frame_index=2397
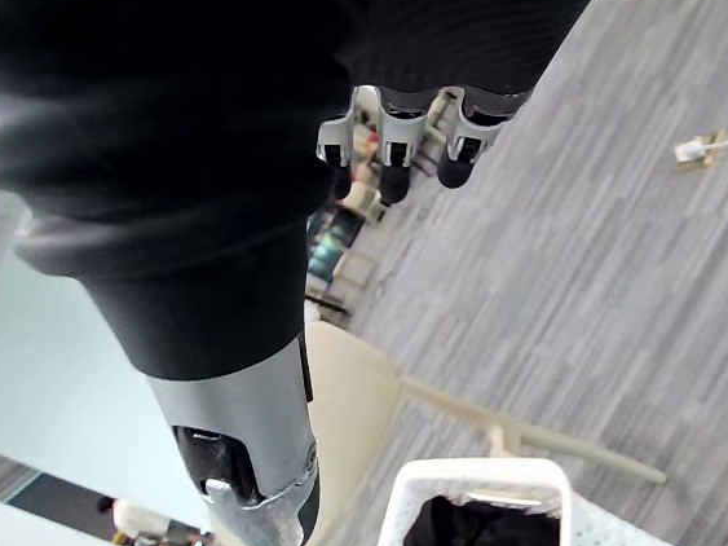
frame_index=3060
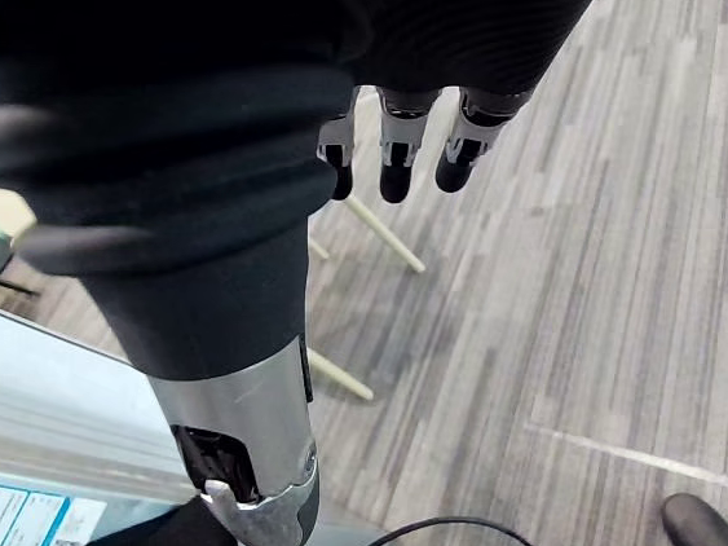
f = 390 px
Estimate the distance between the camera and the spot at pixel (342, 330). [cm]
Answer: 110.0
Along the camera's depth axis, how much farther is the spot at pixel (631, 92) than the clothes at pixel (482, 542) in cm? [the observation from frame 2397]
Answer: 100.9
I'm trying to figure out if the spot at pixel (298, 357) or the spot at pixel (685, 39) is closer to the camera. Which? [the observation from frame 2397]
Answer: spot at pixel (298, 357)
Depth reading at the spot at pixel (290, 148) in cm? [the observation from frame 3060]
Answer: 6.1
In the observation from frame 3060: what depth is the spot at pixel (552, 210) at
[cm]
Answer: 91.8
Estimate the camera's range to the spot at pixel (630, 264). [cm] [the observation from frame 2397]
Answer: 103.6
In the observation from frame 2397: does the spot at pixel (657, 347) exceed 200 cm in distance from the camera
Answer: no
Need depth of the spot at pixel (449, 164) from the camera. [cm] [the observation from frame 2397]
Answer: 18.9
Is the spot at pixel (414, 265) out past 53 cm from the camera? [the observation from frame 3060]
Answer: yes
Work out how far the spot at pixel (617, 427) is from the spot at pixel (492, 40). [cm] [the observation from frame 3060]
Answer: 71.7
